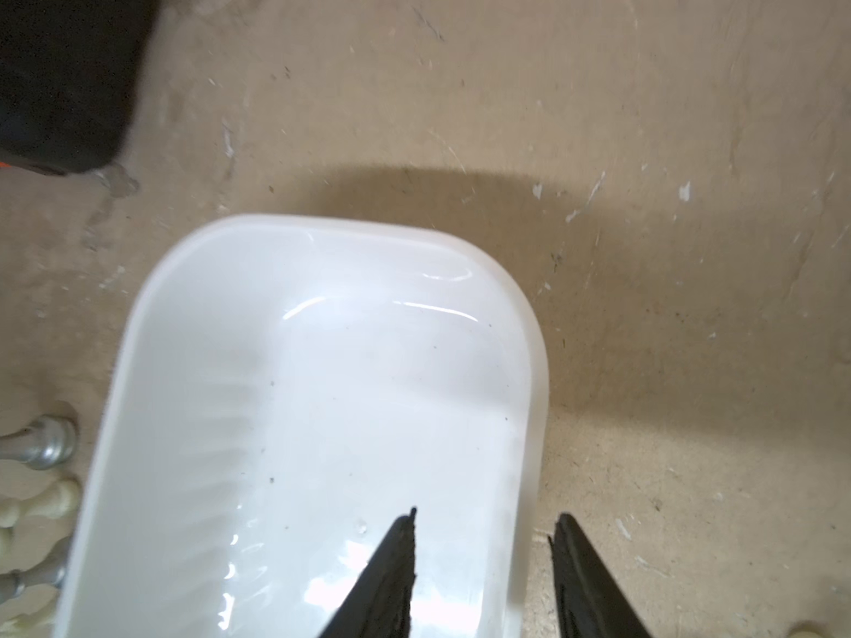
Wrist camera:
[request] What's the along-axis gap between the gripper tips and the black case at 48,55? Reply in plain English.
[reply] Moving straight along its axis, the tool tip reaches the level of the black case at 48,55 after 17.2 cm.
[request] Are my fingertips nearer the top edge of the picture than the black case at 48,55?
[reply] No.
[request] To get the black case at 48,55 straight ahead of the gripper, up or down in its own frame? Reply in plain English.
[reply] For pointing at the black case at 48,55, the required vertical shift in the gripper frame is up.
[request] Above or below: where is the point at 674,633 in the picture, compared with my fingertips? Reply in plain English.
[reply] The point at 674,633 appears below the fingertips in the picture.
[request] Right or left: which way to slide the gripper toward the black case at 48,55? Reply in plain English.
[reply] Compared with the jaws, the black case at 48,55 is off to the left.
